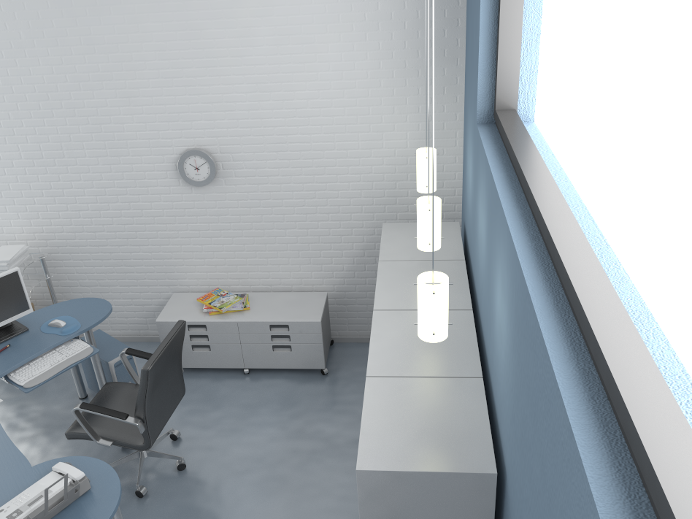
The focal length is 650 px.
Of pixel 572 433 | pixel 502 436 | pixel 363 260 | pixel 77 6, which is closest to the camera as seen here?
pixel 572 433

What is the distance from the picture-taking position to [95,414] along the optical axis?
3594 mm

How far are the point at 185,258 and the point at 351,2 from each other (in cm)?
227

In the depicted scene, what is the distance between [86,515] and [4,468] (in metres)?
0.60

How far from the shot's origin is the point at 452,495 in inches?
96.2

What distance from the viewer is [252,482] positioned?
394 centimetres

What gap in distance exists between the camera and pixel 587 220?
7.42 ft

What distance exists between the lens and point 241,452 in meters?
4.17

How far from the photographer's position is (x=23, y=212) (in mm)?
4991

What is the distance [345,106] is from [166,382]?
2129 mm

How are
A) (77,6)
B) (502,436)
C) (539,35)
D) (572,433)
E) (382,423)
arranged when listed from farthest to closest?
(77,6), (539,35), (382,423), (502,436), (572,433)

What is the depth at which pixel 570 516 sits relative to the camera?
4.49 ft

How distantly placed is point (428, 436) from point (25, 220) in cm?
386

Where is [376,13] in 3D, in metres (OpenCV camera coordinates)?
(0.19, -1.55, 4.09)

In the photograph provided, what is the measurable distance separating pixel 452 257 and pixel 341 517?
1644 mm

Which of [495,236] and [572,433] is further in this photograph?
[495,236]

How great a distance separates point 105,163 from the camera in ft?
15.5

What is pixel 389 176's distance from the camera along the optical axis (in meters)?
4.58

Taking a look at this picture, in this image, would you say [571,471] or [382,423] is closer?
[571,471]

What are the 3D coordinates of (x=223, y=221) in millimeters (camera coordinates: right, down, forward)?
(-923, -285, 4862)

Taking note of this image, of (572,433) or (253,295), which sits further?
(253,295)

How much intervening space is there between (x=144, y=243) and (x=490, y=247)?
3.09 meters

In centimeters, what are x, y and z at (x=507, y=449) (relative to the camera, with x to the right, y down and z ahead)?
(59, 69, 234)
